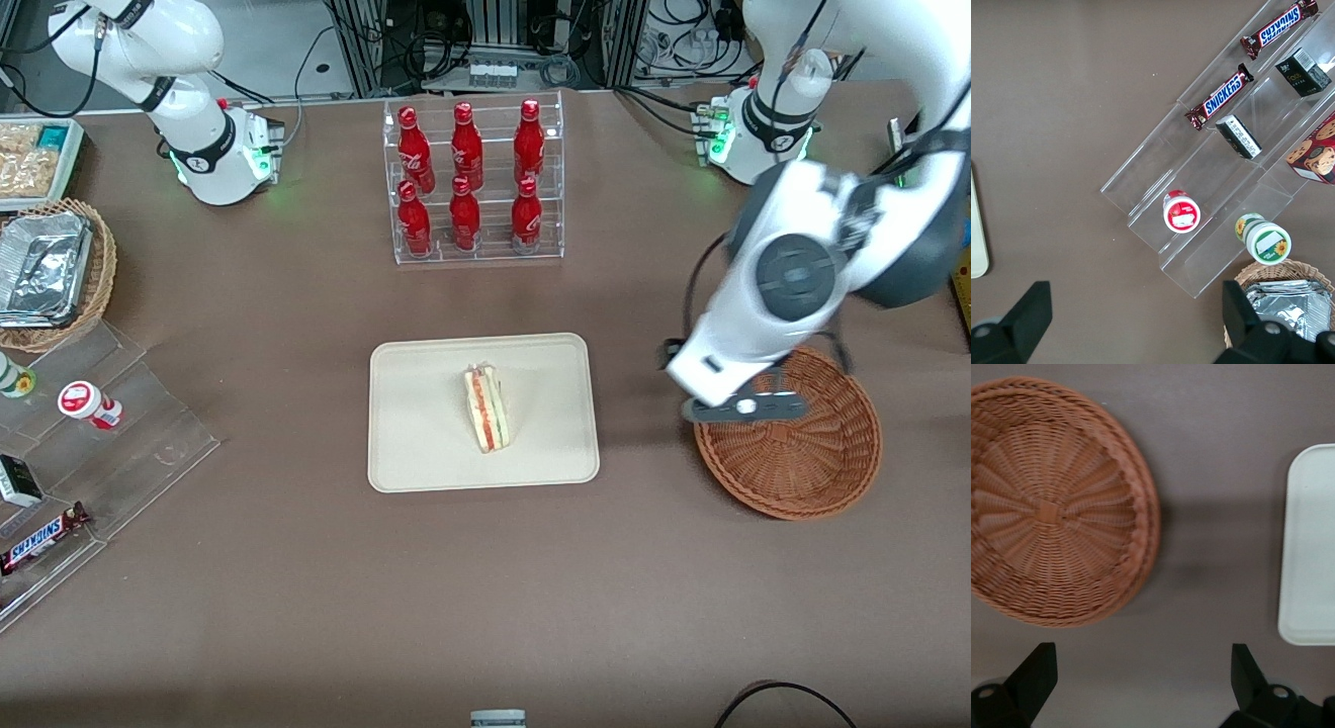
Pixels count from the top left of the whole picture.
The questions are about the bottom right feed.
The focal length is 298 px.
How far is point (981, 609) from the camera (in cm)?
46.5
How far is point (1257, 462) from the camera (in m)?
0.353
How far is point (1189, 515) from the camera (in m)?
0.381
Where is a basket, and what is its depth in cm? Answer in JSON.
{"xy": [1036, 510], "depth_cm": 39.1}
